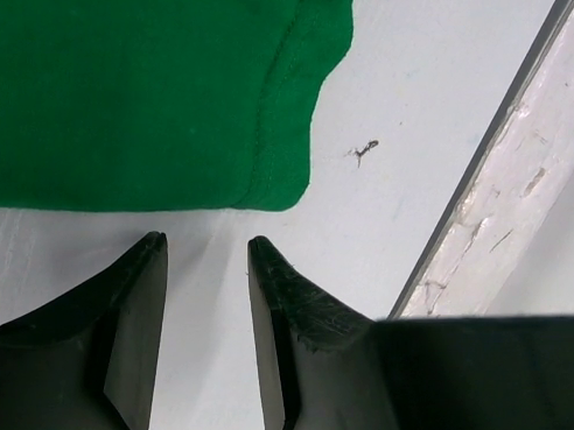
- How far in front of the end effector tip, along its axis, is the green cloth at (55,56) (millimetres)? A rough figure will do.
- 21 mm
- What's the horizontal offset of the green cloth at (55,56) from the tool tip in this view (millimetres)? A rough figure will do.
- left by 39 mm
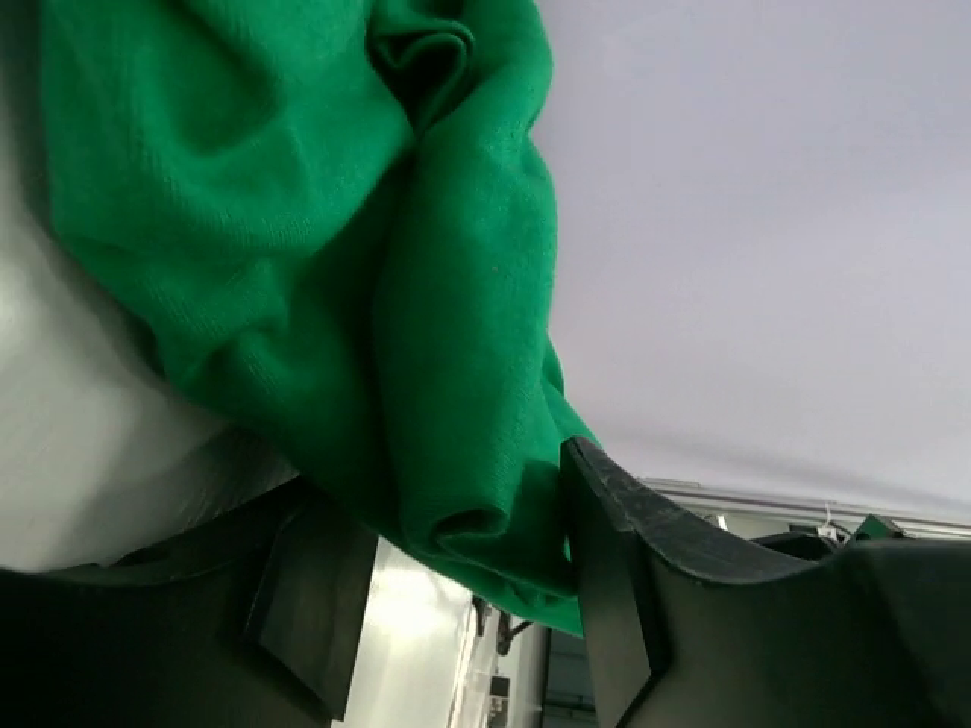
- What's the horizontal offset of the green cloth at (355,190) from the tool tip in this view (millimetres)? A rough figure will do.
- left by 15 mm
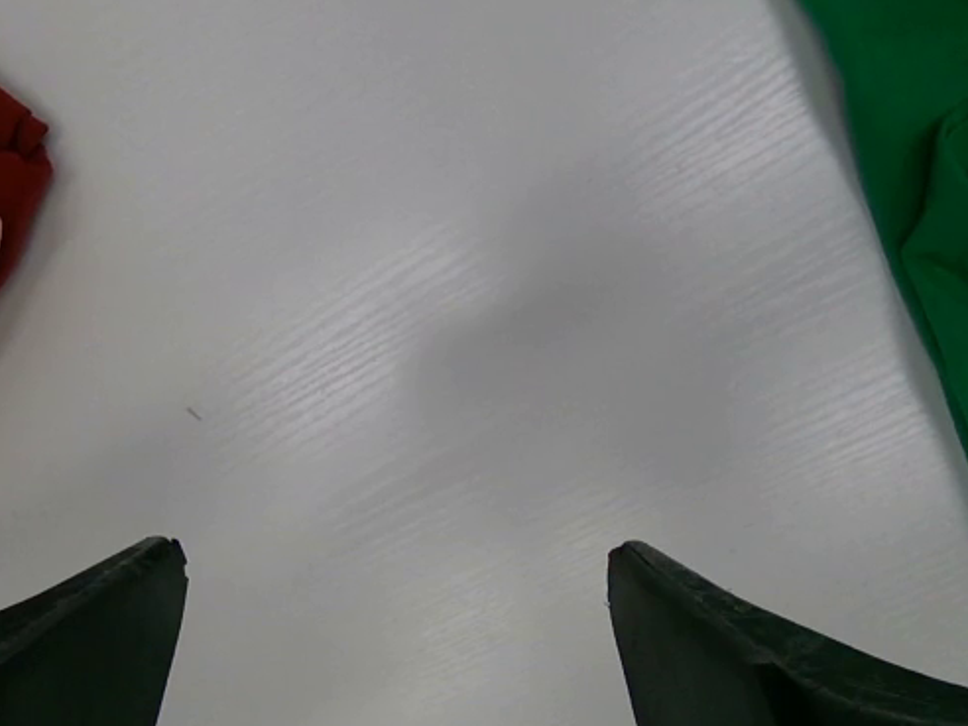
- What's the horizontal offset of the green cloth at (941,60) from the tool tip in this view (millimetres)? A rough figure will do.
- right by 168 mm
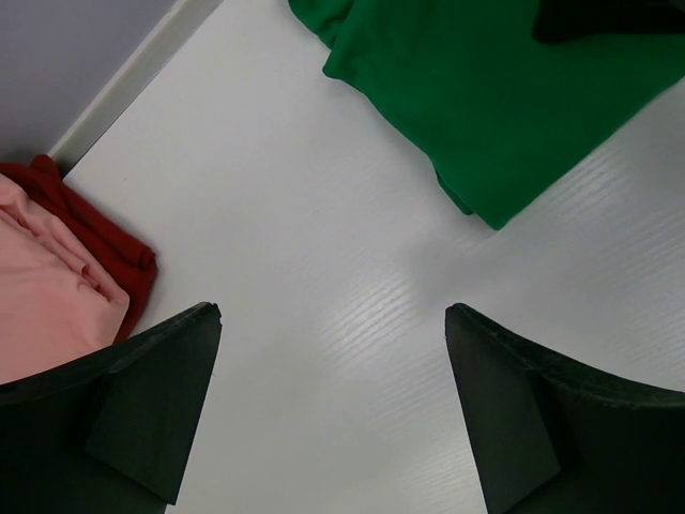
- What's the horizontal offset of the green cloth at (505,109) from the tool tip in this view (millimetres)? A rough figure will do.
- right by 98 mm
